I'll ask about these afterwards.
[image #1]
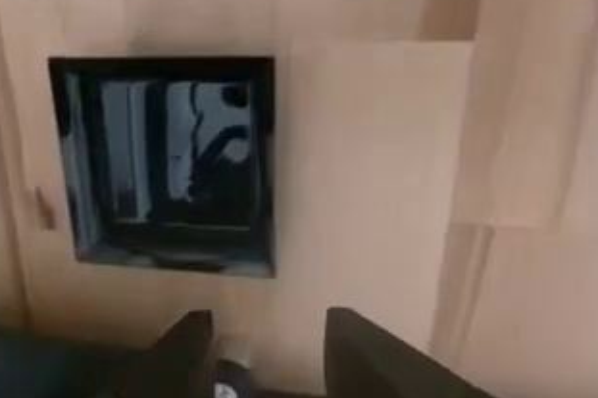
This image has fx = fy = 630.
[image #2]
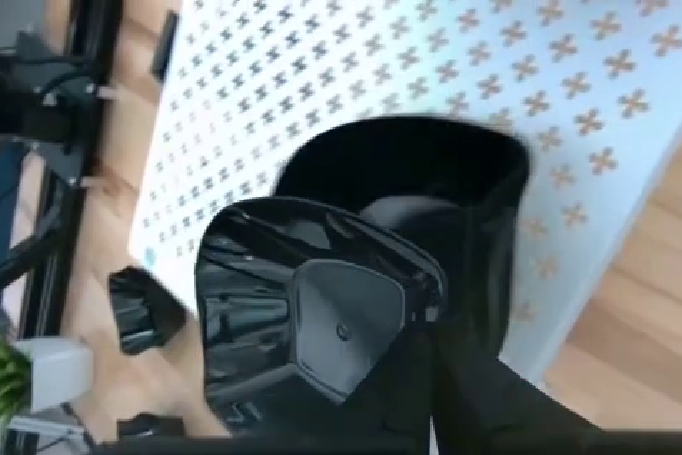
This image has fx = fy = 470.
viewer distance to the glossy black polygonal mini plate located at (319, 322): 119 millimeters
